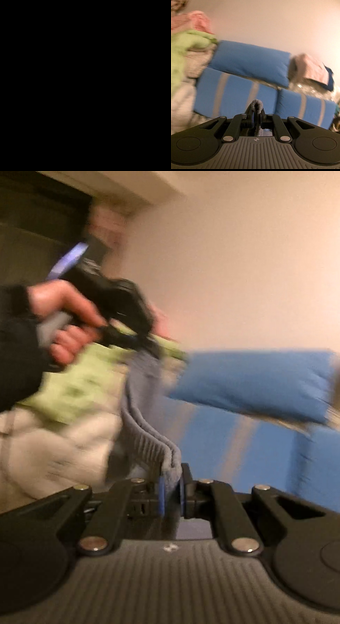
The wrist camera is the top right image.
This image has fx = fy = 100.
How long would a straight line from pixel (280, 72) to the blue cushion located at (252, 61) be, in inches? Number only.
8.9

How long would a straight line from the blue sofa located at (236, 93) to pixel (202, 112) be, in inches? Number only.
10.7

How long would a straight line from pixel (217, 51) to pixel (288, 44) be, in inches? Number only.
24.5

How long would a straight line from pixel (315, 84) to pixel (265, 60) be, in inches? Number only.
18.1

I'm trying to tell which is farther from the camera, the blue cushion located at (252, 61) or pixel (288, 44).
pixel (288, 44)

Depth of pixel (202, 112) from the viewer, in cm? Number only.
55.5

